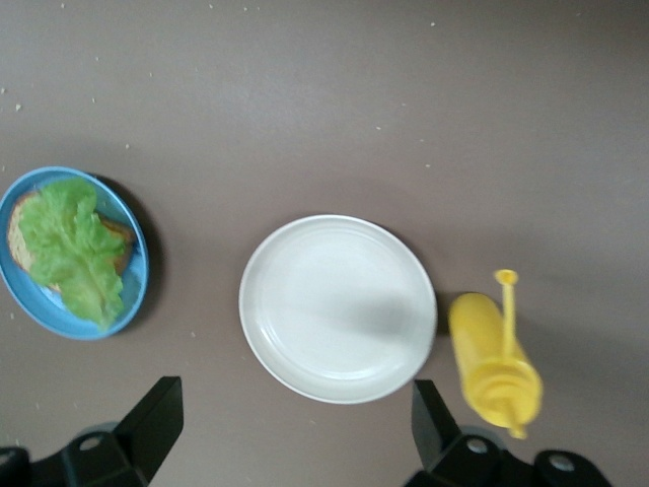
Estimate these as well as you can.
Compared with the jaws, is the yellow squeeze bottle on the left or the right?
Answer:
It's right for the yellow squeeze bottle.
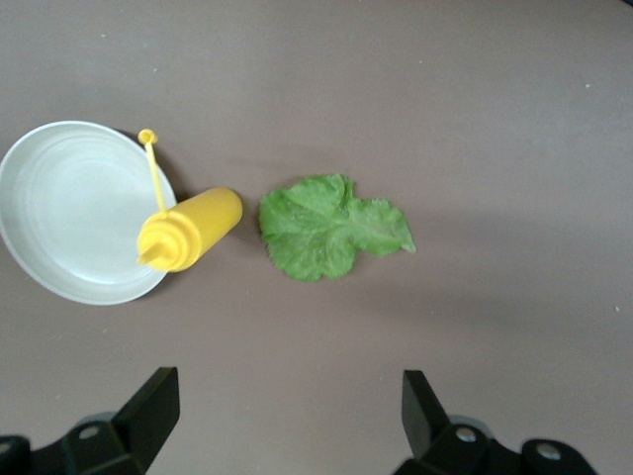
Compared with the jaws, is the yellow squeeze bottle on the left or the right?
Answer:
It's left for the yellow squeeze bottle.
